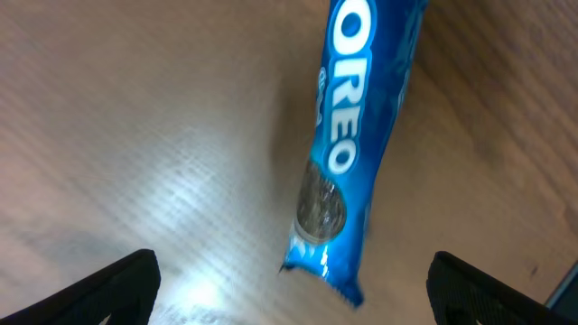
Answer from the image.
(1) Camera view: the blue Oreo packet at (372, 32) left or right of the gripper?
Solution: right
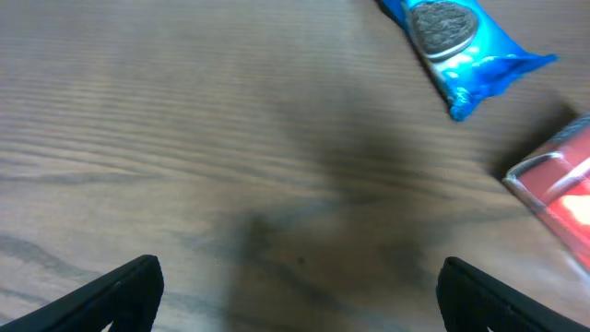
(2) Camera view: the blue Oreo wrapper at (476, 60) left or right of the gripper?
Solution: right
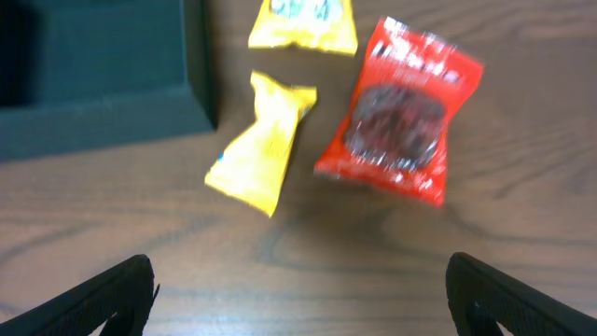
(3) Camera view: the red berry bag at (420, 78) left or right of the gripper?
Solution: right
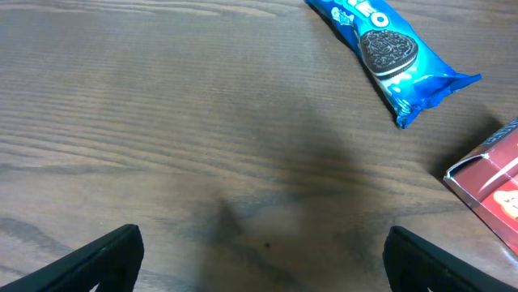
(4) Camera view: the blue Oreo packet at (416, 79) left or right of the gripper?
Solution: right
